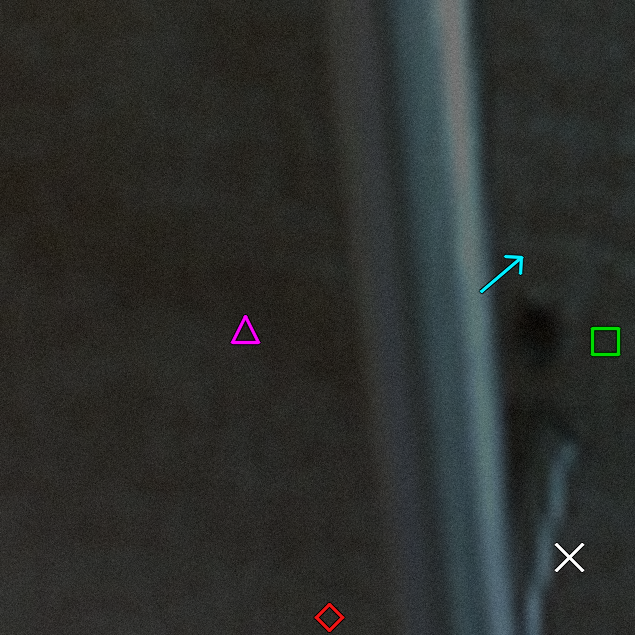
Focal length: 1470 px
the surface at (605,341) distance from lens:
0.165 metres
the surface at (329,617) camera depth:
0.214 metres
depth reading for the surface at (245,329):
0.183 metres
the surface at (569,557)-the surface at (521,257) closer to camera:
The surface at (521,257)
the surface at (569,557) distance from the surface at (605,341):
0.033 metres
